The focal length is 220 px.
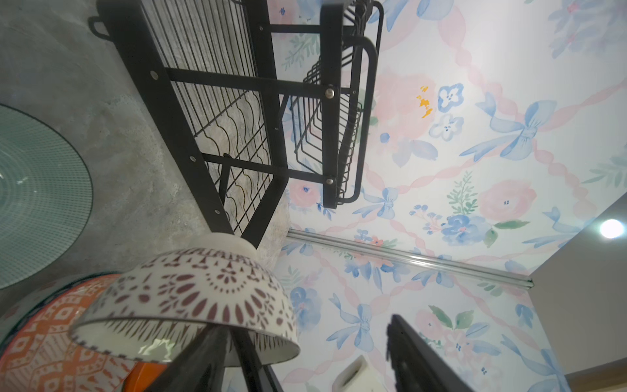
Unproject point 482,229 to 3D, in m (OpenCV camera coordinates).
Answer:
(0.586, 0.090, 0.739)

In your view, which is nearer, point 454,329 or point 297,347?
point 297,347

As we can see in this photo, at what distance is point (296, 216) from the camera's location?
0.947 meters

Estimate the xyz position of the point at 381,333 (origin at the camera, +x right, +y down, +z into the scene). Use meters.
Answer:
(0.247, 0.419, 0.743)

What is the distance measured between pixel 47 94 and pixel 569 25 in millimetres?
759

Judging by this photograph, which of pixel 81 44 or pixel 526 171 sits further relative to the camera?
pixel 526 171

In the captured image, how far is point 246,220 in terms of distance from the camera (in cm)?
58.2

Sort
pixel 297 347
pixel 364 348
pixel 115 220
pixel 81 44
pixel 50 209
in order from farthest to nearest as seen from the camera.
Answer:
pixel 364 348
pixel 115 220
pixel 81 44
pixel 50 209
pixel 297 347

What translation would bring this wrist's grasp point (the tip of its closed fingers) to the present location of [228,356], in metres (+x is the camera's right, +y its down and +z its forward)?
(-0.064, 0.067, 0.084)

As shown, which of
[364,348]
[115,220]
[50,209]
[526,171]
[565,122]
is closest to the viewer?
[50,209]

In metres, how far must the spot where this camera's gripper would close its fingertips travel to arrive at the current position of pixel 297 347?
0.053

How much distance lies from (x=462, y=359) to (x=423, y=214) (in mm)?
430

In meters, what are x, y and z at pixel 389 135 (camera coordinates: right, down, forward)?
(0.226, -0.170, 0.611)

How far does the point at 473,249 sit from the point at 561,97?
1.682 ft

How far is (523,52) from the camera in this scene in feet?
1.419

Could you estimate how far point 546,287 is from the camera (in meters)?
0.744

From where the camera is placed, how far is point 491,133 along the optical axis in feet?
1.784

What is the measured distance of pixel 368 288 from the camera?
0.847 meters

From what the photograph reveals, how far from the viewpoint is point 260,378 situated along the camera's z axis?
14.6 centimetres

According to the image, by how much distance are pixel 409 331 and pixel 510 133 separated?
2.199 ft

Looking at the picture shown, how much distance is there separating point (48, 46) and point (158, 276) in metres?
0.243

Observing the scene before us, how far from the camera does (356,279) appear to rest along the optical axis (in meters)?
0.870

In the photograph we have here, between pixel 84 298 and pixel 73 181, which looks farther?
pixel 84 298

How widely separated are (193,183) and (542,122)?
0.740 meters

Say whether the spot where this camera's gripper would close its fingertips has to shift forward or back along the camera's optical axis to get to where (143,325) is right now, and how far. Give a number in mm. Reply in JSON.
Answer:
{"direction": "forward", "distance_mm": 44}

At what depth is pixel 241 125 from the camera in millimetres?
456

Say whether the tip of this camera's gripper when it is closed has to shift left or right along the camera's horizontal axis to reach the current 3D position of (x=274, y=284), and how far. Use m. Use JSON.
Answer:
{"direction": "left", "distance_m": 0.018}
